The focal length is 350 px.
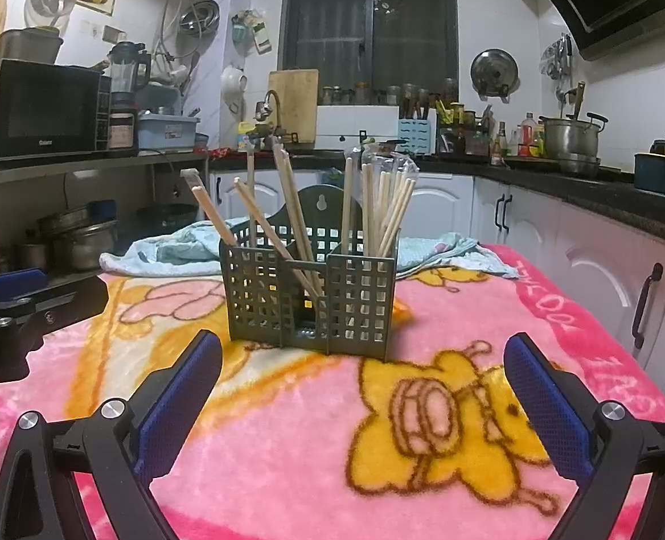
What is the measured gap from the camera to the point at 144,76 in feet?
3.393

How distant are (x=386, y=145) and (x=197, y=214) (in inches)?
40.43

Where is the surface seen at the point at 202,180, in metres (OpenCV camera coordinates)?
(-0.637, -0.422, 1.575)

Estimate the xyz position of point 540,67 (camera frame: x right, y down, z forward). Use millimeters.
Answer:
(1226, -1190, 1551)

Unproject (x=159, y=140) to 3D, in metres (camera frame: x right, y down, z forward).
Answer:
(-0.738, -0.520, 1.268)

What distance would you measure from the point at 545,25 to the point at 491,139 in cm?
87.3

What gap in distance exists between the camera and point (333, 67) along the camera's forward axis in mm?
1990

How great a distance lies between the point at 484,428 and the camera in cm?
23.3

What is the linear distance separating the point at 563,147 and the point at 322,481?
4.094 ft

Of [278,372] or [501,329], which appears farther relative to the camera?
[501,329]

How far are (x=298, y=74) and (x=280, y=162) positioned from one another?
1.862 metres

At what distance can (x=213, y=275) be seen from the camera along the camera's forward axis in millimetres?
562

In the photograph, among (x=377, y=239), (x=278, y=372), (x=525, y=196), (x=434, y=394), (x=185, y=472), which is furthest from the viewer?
(x=525, y=196)

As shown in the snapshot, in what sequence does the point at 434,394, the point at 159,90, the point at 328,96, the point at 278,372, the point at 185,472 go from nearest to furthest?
the point at 185,472, the point at 434,394, the point at 278,372, the point at 159,90, the point at 328,96

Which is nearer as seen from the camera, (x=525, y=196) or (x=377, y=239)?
(x=377, y=239)

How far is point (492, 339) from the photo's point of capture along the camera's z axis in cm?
36.0

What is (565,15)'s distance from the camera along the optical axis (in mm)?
953

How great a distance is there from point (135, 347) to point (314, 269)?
0.222 meters

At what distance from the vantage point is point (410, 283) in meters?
0.536

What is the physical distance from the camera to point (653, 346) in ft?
1.040

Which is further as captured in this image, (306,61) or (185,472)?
(306,61)

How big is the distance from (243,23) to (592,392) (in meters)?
2.297

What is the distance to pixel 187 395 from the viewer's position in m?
0.090
